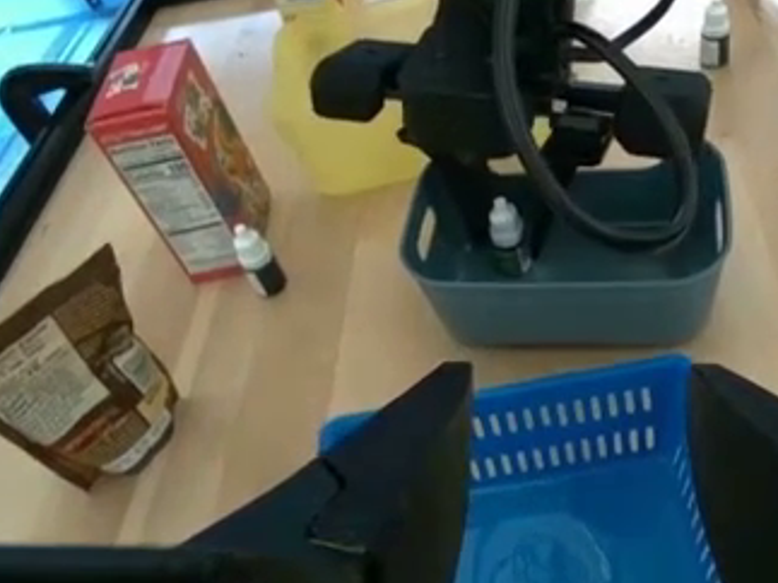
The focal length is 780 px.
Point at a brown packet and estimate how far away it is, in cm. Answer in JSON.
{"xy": [56, 377], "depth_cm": 33.8}
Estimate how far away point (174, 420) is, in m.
0.40
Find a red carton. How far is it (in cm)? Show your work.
Position in the image: (164, 133)
Edge pixels: (121, 53), (240, 274)
Span in pixels = sqrt((240 - 121)^2 + (274 - 53)^2) = 251 px
Physical span: about 13.8 cm
Depth = focal length * physical span / span in pixels = 780 * 13.8 / 251 = 42.9 cm
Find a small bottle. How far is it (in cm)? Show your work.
Position in the image: (254, 254)
Edge pixels: (240, 224), (276, 295)
Span in pixels = sqrt((276 - 240)^2 + (295 - 224)^2) = 80 px
Physical span: about 4.7 cm
Depth = focal length * physical span / span in pixels = 780 * 4.7 / 80 = 45.8 cm
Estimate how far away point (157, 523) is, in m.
0.36
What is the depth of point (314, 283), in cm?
45.7
